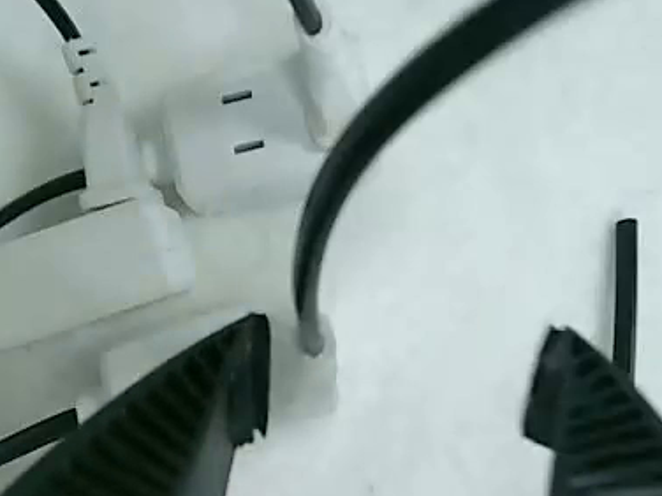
Please tell me the depth of pixel (x=141, y=335) as seen from the camera.
a. 11 centimeters
b. 18 centimeters
Answer:
b
Is the distance from the camera to pixel (x=266, y=148) smaller than the distance from the camera to pixel (x=458, y=99)?
a. Yes
b. No
Answer:
a
At what distance from the camera does pixel (x=16, y=298) appear?
a. 50 centimeters
b. 29 centimeters
c. 16 centimeters
Answer:
c
Need depth of pixel (x=259, y=493) from the camera.
a. 18 centimeters
b. 9 centimeters
Answer:
a
In this picture, how far from the camera is pixel (x=143, y=171)?
a. 17 centimeters
b. 26 centimeters
Answer:
a
